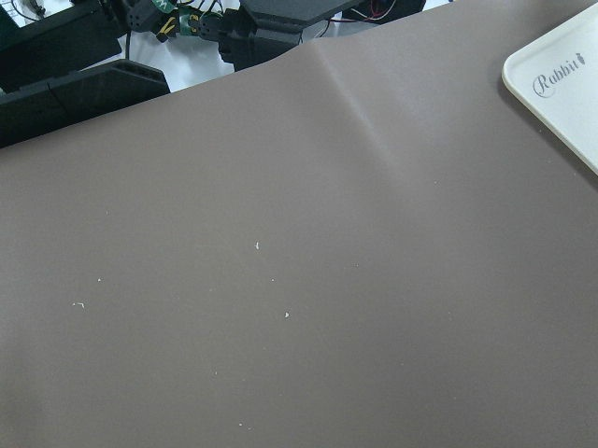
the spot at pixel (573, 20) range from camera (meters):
0.52
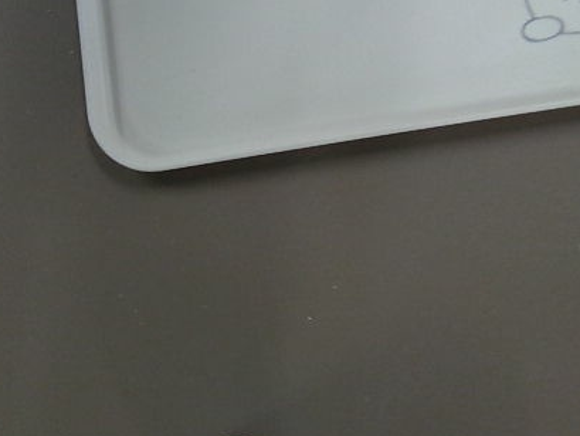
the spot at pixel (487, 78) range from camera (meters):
0.32
